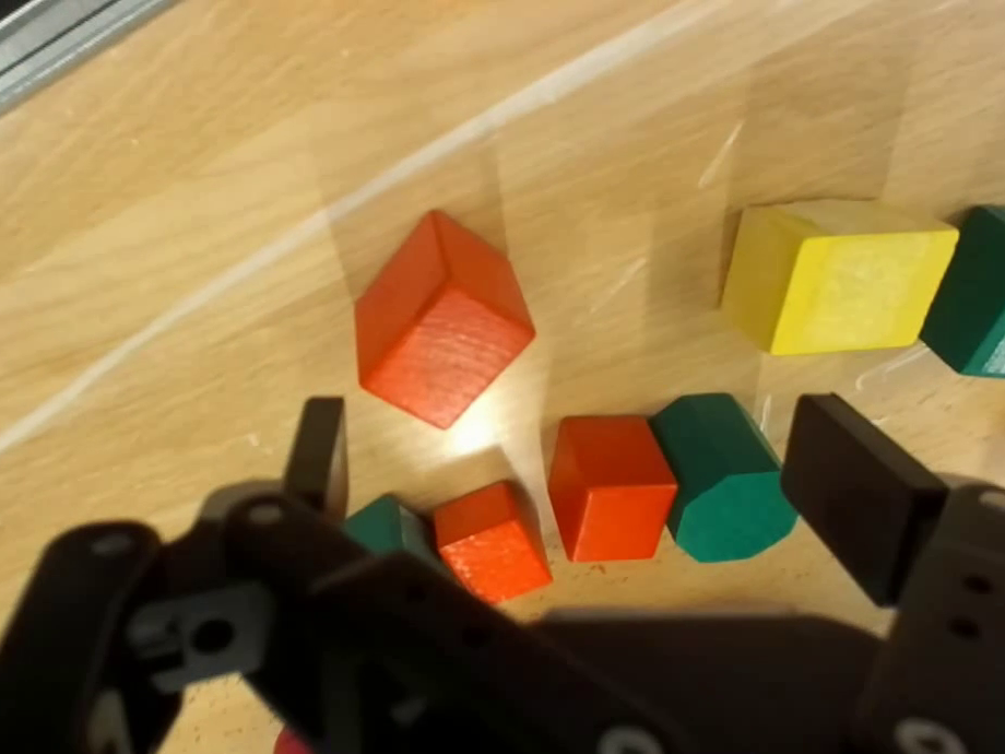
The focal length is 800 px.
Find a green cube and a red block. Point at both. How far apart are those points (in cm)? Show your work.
Green cube: pixel (385, 526), depth ~ 25.4 cm
Red block: pixel (442, 324), depth ~ 18.0 cm
Gap across the image ~ 6.0 cm
Depth gap = 25.4 - 18.0 = 7.4 cm
Straight-line distance = sqrt(gap across the image**2 + depth gap**2) = sqrt(6.0**2 + 7.4**2) = 9.5 cm
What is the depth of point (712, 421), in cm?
24.3
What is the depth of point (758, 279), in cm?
20.4
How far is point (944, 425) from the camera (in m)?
0.276
